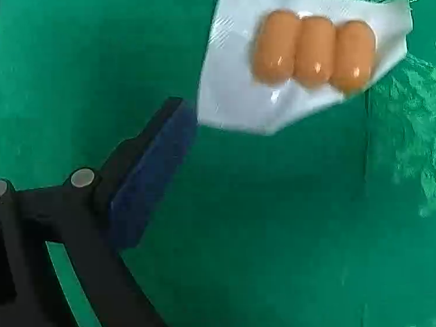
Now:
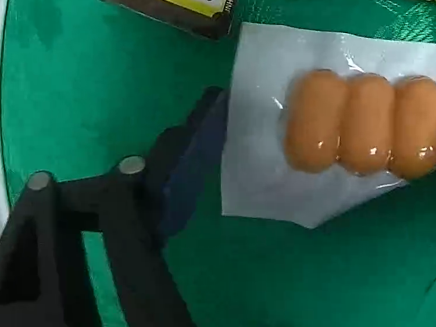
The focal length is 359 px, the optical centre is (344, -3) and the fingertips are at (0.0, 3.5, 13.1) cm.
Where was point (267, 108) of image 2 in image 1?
[240, 36]
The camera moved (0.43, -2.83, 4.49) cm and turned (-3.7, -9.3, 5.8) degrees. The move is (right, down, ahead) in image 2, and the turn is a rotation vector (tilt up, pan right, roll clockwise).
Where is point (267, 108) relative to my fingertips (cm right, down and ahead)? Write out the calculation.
In image 1: (240, 36)
Lens distortion: small
Corrected for the turn = (240, 36) rotated by (3.7, 9.3, -5.8) degrees = (304, 19)
Shift in y = 19 − 108 = -89 px
Pixels from centre = 19 − (-3) = 22 px
Depth = (focal length × move down − pixels from centre × move ahead) ÷ shift = (359 × (-2.83) − 22 × 4.49) ÷ (-89) = (-1015.97 − 98.78) ÷ (-89) = -1114.75 ÷ (-89) = 12.5 cm
Right of the camera ≈ -2.9 cm
Down from the camera ≈ 4.1 cm
Offset = (right, down, depth) − fingertips = (-2.9, 4.1, 12.5) − (0.0, 3.5, 13.1) = (-2.9, 0.6, -0.6) cm
Would the fingertips close on that exact spot? maybe
